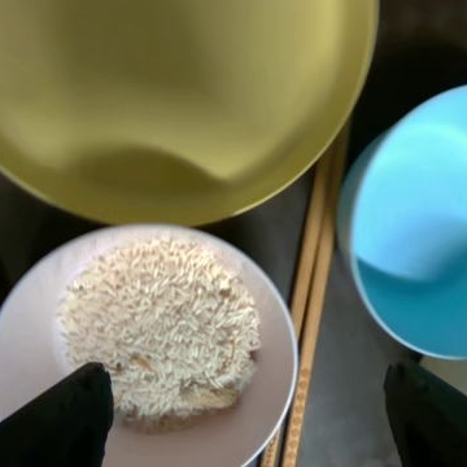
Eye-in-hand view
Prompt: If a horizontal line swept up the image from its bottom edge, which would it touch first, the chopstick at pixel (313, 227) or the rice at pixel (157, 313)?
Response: the rice

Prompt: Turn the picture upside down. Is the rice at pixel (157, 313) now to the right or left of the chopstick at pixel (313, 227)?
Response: right

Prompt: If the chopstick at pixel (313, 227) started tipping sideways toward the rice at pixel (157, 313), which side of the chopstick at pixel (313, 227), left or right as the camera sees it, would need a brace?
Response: left

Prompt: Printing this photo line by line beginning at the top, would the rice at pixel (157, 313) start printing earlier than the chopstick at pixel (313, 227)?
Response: no

